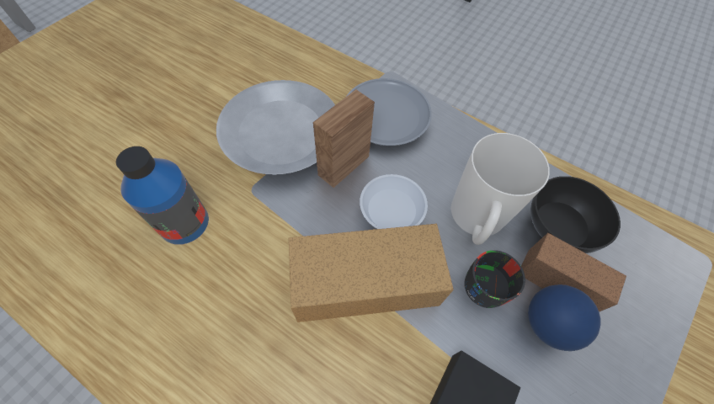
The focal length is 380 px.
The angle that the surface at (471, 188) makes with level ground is 88 deg.
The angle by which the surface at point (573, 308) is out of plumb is 80 deg.
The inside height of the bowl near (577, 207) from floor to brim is 3.6 centimeters.
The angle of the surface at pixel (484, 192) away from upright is 2 deg.
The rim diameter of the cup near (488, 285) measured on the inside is 5.2 centimeters.
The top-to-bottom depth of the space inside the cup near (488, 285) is 3.6 centimeters.
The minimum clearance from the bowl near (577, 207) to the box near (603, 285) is 0.4 centimeters.
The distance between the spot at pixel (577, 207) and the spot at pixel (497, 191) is 18.0 centimeters.
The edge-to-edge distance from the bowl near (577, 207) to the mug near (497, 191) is 1.5 centimeters.
